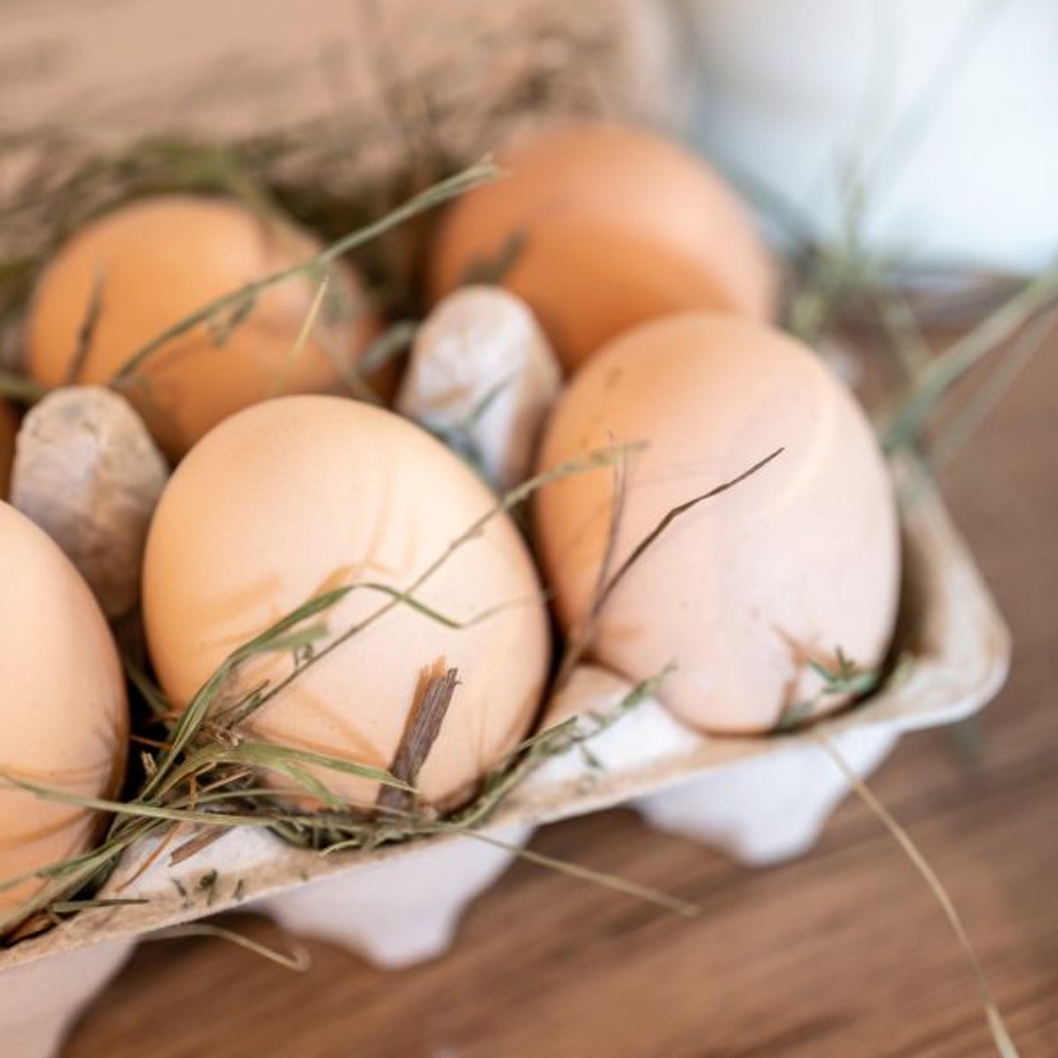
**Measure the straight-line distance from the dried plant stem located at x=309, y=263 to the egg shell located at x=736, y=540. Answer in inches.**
2.6

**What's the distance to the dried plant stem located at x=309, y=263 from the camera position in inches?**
10.3

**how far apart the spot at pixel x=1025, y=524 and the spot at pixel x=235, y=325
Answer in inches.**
5.4

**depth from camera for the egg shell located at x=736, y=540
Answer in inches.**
9.8

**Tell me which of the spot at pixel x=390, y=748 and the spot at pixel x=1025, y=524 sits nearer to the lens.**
spot at pixel x=390, y=748

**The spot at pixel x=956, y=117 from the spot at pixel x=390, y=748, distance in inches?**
6.2

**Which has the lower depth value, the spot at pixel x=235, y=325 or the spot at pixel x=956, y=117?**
spot at pixel x=235, y=325

